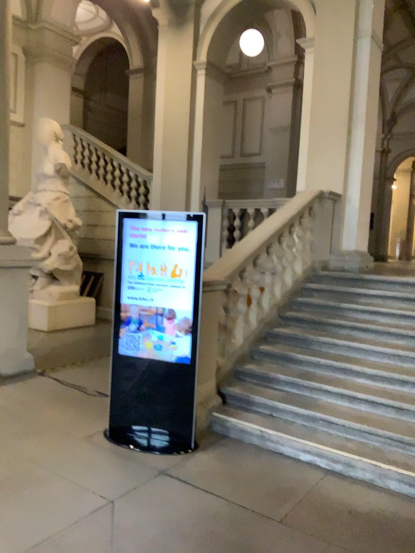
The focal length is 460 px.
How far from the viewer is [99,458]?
3338 mm

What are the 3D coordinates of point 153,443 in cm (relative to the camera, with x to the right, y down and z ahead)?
(-42, 128, 354)

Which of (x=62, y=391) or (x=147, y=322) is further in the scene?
(x=62, y=391)

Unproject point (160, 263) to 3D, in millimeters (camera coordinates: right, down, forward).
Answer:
(-377, -88, 3605)

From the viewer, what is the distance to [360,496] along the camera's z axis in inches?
118

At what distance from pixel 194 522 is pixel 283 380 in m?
1.85

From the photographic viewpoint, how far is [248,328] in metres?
4.74

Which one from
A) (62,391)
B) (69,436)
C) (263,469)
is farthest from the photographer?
(62,391)

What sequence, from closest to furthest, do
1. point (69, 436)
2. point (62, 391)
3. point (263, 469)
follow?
1. point (263, 469)
2. point (69, 436)
3. point (62, 391)

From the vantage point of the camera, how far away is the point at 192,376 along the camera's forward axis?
3.65m

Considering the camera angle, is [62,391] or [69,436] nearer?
[69,436]

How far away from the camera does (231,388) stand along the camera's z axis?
428 cm

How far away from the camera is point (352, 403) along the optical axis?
376 centimetres

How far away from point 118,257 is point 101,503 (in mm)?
1772

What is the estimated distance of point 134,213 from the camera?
3.69m

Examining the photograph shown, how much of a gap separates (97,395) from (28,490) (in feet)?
5.68

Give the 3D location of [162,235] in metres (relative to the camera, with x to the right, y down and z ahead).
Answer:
(-0.36, -0.31, 3.60)

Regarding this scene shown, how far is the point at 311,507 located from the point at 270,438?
78 centimetres

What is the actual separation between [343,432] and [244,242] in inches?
80.3

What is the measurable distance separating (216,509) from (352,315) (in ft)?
9.06

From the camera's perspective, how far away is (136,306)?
12.1 ft

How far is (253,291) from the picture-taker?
4777mm
